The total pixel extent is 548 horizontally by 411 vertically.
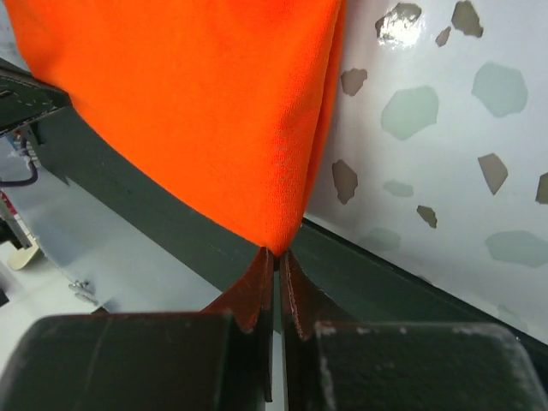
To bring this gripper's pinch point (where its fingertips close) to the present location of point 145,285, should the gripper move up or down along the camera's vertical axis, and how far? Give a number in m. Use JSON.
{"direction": "down", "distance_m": 0.071}

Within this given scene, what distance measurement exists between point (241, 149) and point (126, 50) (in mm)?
85

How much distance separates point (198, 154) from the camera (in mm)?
167

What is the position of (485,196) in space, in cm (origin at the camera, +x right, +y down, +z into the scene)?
(6.6, -0.5, 10.8)

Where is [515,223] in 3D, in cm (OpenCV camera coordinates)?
(7.6, 0.4, 10.7)

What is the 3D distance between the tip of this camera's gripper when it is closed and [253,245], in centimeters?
5.7

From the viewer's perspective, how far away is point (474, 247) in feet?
0.396

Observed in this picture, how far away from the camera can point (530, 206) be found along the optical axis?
0.102 meters

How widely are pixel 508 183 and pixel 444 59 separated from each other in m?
0.042

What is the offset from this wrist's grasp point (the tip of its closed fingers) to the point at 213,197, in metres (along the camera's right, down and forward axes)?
(-0.033, -0.025, 0.022)

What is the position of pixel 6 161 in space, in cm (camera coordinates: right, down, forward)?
(-34.3, -6.2, 41.6)

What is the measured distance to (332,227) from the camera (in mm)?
161

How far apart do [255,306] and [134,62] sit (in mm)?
148

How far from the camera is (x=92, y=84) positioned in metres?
0.205

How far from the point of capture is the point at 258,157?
136 mm

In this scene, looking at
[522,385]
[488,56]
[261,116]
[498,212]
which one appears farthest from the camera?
[261,116]

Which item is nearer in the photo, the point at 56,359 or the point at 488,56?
the point at 56,359

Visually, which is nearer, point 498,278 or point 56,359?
point 56,359

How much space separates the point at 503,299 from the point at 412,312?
0.384ft

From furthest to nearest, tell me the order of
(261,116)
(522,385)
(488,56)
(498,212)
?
(261,116), (498,212), (488,56), (522,385)

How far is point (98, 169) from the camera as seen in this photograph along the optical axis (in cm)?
29.7

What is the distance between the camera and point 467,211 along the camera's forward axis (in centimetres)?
11.5

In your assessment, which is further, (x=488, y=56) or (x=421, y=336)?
(x=488, y=56)

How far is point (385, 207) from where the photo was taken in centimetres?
13.5

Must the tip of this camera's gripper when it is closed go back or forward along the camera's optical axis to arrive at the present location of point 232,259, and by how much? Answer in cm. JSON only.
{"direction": "forward", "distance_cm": 8.0}

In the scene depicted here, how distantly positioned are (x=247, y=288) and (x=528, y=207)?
0.291ft

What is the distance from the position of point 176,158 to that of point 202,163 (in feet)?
0.070
